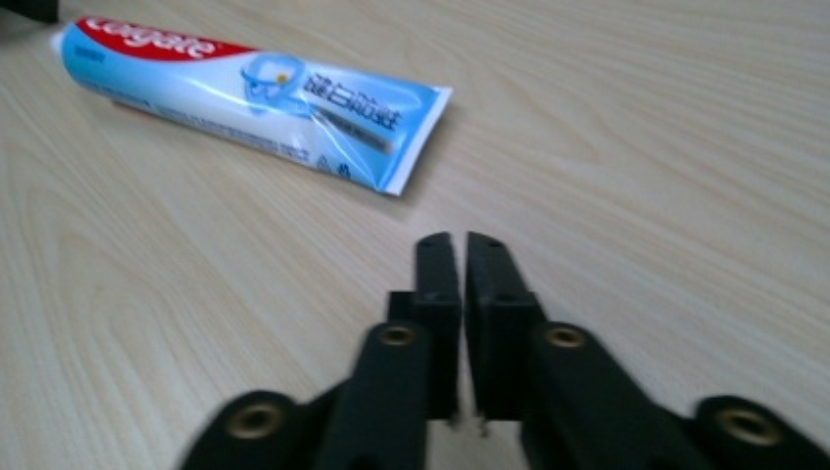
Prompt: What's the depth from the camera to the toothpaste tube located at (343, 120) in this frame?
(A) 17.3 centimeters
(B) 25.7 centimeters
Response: (A)

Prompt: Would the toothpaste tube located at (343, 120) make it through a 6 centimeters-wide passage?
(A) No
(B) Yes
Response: (B)

